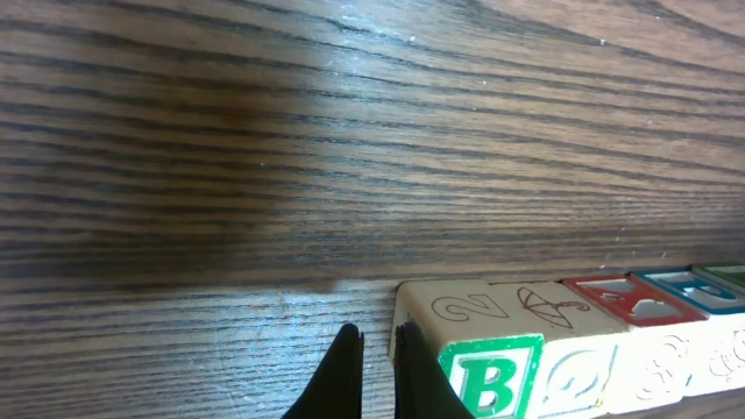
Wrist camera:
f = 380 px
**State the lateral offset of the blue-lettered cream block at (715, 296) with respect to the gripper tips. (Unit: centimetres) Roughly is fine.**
11 centimetres to the right.

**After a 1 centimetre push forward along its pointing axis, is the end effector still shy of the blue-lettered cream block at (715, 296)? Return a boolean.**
True

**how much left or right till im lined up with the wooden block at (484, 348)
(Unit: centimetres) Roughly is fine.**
3 centimetres to the right.

